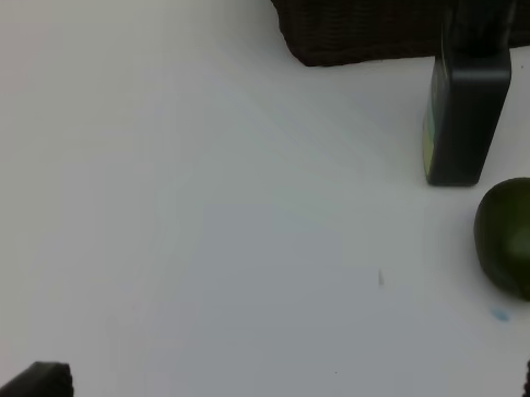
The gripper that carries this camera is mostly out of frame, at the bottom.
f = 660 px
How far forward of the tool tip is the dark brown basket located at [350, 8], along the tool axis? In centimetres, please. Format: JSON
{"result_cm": 37.9}

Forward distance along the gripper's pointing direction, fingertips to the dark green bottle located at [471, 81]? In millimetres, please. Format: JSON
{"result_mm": 266}

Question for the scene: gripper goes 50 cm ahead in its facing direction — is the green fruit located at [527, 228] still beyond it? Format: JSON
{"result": false}

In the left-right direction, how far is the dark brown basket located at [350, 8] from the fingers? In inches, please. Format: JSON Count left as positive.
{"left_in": -1.9}

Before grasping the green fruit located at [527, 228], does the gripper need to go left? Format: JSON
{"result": false}

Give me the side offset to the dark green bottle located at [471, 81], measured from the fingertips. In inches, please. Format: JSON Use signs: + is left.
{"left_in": -4.1}

